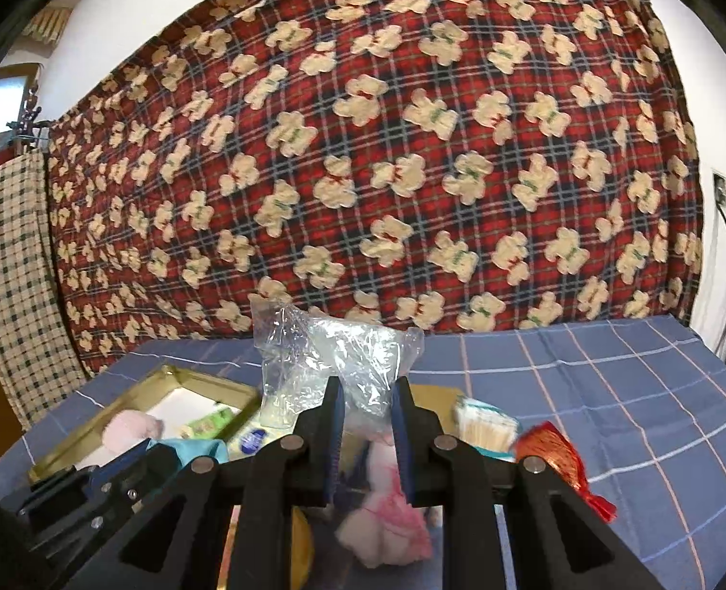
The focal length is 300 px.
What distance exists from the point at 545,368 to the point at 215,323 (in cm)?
56.4

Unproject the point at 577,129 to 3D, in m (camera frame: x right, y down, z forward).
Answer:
(0.317, -0.252, 0.300)

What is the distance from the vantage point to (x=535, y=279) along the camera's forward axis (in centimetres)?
39.7

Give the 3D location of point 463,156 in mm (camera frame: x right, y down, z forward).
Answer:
(136, -189, 353)

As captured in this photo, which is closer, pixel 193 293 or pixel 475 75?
pixel 475 75

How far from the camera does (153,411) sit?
306 millimetres

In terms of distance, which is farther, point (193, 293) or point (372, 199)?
point (193, 293)

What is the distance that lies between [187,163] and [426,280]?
450 mm

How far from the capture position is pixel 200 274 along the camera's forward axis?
48.5 centimetres

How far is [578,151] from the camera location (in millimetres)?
312

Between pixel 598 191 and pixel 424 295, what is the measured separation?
1.083 feet

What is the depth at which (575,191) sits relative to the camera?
335 mm

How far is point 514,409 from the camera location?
261 millimetres

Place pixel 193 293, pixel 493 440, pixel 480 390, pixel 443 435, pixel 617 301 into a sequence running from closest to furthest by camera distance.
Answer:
pixel 443 435, pixel 493 440, pixel 480 390, pixel 617 301, pixel 193 293

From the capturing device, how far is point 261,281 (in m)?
0.47

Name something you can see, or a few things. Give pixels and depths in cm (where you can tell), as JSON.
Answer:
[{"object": "turquoise cloth", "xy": [198, 449], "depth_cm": 12.5}, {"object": "clear plastic bag", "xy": [332, 358]}, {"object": "red charm", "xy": [553, 454], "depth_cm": 16.1}, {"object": "gold tin", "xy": [97, 427]}]

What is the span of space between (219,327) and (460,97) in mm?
571

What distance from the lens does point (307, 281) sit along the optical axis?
1.497 feet
